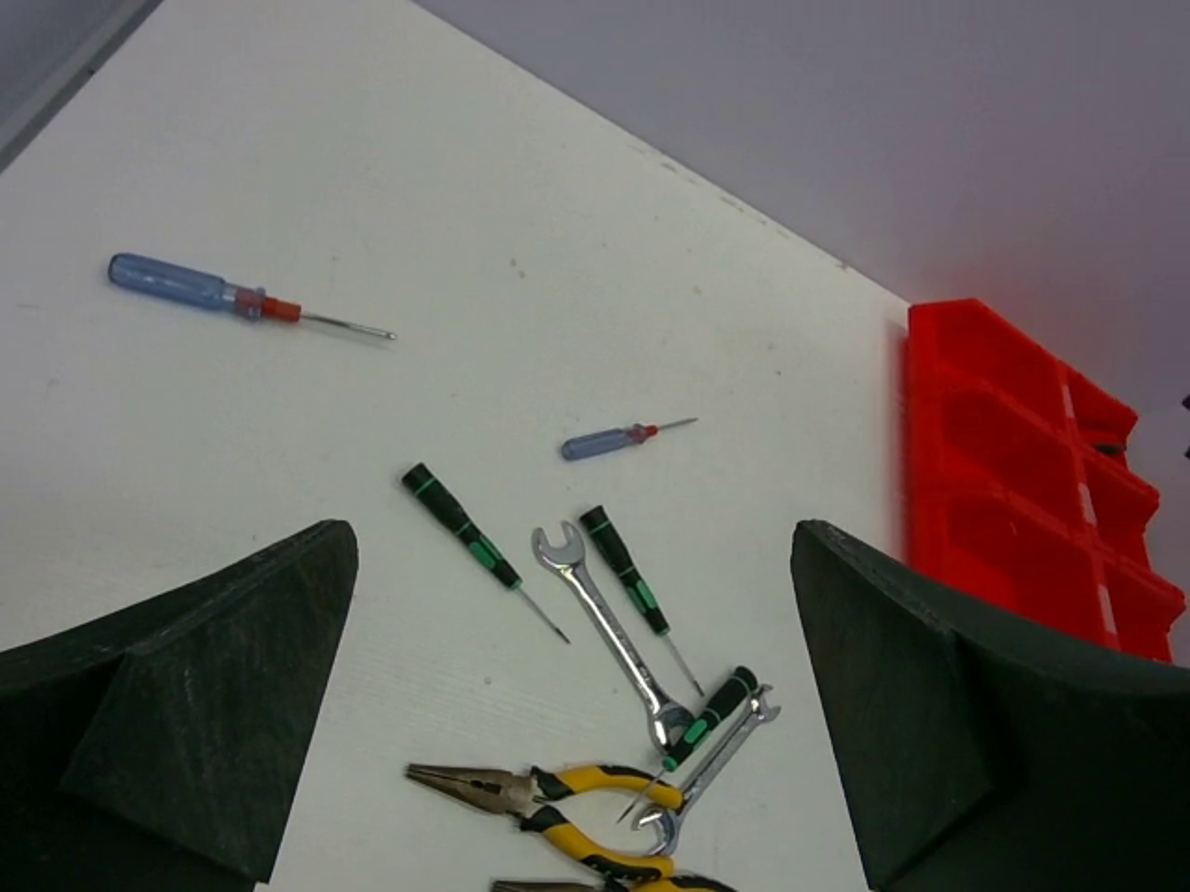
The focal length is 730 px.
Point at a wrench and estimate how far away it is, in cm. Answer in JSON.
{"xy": [672, 716], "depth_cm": 46.8}
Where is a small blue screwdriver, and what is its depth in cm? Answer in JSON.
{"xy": [592, 445], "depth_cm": 52.2}
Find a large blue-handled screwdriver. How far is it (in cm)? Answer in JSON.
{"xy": [142, 274], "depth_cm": 41.2}
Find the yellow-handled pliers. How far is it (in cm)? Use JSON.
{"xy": [493, 790], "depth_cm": 39.3}
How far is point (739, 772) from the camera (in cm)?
48.0
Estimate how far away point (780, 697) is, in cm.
52.2
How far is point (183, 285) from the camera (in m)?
0.420
